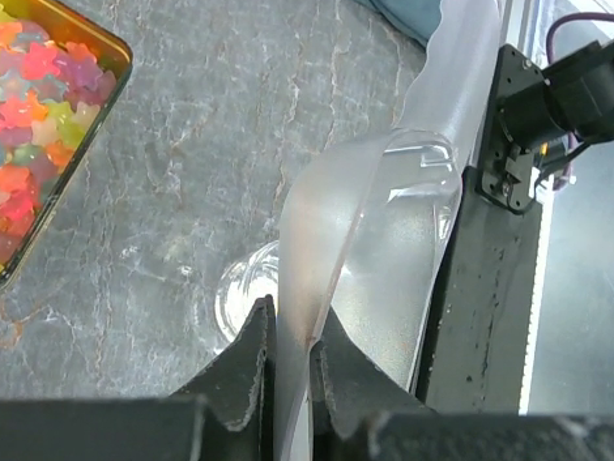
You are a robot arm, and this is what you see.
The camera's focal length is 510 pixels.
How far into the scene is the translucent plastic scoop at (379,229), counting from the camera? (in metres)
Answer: I'd estimate 0.167 metres.
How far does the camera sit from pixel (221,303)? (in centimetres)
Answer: It's roughly 37.1 centimetres from the lens.
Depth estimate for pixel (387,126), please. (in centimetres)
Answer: Estimated at 48.9 centimetres.
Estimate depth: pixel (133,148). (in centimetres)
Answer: Close to 36.4 centimetres.
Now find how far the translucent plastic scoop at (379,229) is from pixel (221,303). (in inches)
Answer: Close to 9.0 inches.
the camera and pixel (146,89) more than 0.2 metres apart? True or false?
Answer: true
